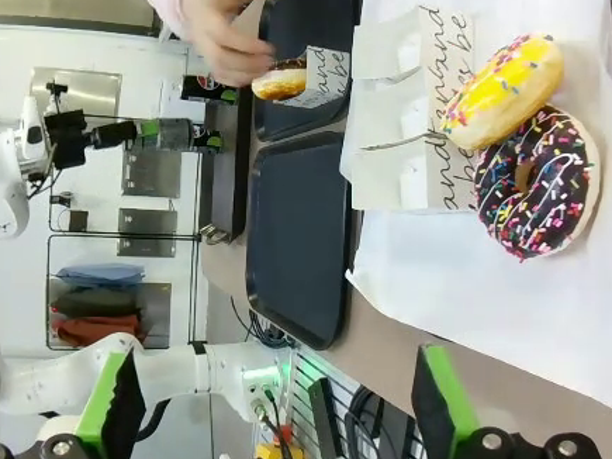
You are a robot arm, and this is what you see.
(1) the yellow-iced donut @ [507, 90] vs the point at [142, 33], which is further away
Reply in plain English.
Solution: In terms of distance to the camera, between the yellow-iced donut @ [507, 90] and the point at [142, 33] the larger belongs to the point at [142, 33].
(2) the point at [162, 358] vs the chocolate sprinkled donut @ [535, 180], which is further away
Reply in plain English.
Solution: In terms of distance to the camera, between the point at [162, 358] and the chocolate sprinkled donut @ [535, 180] the larger belongs to the point at [162, 358].
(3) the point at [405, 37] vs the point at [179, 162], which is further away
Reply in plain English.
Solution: In terms of distance to the camera, between the point at [405, 37] and the point at [179, 162] the larger belongs to the point at [179, 162].
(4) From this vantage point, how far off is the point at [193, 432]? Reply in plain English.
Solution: Along the camera's viewing axis, the point at [193, 432] is 4.0 m out.
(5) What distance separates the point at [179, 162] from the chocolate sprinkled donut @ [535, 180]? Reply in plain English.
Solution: Measured in 3D, the distance from the point at [179, 162] to the chocolate sprinkled donut @ [535, 180] is 3.7 m.
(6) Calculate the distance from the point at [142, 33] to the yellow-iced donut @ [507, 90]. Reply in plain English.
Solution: The point at [142, 33] and the yellow-iced donut @ [507, 90] are 3.9 m apart.
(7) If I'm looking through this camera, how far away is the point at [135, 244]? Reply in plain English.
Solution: The point at [135, 244] appears at a camera distance of 3.7 m.
